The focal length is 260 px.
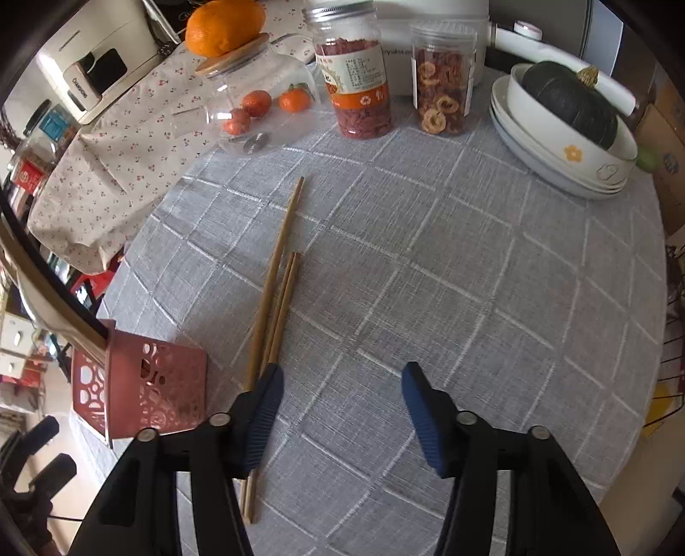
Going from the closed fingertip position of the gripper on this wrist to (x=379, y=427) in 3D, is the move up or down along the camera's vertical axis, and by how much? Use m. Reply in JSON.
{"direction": "down", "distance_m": 0.047}

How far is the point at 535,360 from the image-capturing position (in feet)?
0.482

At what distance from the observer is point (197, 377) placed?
0.181 meters

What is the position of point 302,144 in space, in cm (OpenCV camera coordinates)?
(-4.4, -16.7, 24.3)

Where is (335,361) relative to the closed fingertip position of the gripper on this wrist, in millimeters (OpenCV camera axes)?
(-7, 5, 48)

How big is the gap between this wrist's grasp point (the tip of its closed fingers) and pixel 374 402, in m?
0.050

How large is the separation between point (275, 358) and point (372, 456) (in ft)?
0.318

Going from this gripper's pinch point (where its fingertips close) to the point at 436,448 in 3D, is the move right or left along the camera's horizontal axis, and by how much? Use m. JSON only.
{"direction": "right", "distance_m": 0.027}

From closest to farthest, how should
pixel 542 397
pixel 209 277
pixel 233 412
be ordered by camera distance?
pixel 233 412
pixel 542 397
pixel 209 277

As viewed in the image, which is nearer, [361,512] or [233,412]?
[233,412]

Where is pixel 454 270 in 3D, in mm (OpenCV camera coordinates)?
(78, -22, 177)

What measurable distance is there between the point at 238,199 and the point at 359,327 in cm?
17.9

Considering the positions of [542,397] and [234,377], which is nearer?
[542,397]

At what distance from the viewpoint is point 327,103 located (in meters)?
0.260

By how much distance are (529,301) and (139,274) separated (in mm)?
392

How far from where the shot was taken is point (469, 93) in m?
0.165

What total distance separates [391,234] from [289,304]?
0.093 metres

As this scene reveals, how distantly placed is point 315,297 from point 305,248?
0.140 feet

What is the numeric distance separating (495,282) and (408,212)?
0.086 m

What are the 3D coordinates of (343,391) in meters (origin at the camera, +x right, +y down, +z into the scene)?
(-0.001, 0.061, 0.170)

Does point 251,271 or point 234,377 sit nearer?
point 234,377

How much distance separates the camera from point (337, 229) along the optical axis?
0.204 m

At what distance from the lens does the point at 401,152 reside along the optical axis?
21.4 cm

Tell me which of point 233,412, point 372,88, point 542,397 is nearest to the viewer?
point 233,412

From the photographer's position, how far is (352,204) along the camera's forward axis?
0.208m

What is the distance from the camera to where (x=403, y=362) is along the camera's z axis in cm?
16.8

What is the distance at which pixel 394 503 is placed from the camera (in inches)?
5.51
